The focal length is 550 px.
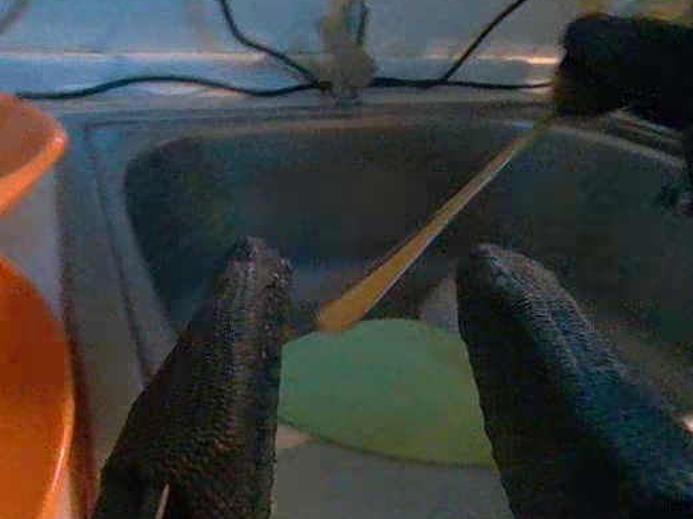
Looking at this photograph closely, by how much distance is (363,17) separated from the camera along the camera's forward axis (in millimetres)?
479

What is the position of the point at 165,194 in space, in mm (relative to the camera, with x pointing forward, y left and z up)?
(386, 132, 47)

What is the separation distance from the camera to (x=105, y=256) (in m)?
0.242

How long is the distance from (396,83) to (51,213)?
402 millimetres

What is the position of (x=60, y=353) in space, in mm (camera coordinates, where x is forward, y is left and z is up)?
(172, 93, -31)

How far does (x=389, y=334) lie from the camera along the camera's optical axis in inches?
17.93

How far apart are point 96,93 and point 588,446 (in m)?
0.478

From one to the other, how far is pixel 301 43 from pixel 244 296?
1.551 ft

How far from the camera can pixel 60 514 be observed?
5.23 inches

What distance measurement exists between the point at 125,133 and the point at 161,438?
36.7 centimetres

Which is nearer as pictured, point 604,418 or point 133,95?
point 604,418

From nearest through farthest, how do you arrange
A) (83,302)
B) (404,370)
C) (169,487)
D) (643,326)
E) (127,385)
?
(169,487) < (127,385) < (83,302) < (404,370) < (643,326)

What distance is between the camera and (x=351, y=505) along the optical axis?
14.9 centimetres

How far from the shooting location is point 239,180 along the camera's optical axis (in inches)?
17.38

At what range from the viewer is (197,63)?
471mm

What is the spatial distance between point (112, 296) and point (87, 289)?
1.2cm

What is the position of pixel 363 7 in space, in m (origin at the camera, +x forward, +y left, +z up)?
(0.474, -0.014, 0.227)

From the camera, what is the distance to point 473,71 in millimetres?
614

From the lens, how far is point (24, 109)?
0.631 feet

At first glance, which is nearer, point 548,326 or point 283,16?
point 548,326

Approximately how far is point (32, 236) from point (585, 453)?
259 millimetres

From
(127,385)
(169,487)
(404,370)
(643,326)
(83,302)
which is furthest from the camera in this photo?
(643,326)

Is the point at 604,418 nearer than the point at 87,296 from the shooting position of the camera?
Yes
